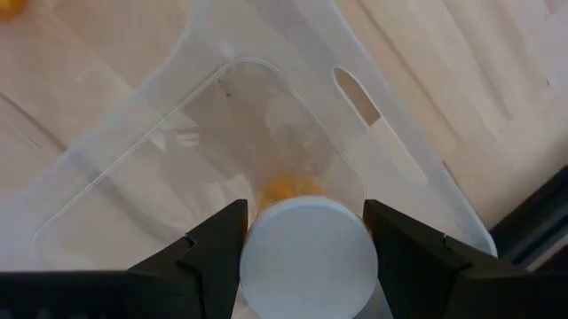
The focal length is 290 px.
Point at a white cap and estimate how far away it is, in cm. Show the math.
Position in the image: (311, 264)
Endpoints: (241, 257), (376, 257)
Apparent size = 376 - 241 = 135 px
Physical size: about 4.1 cm
Distance = focal length * physical size / apparent size = 290 * 4.1 / 135 = 8.8 cm
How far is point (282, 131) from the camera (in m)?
0.16
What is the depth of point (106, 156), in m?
0.15
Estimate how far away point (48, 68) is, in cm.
14.2
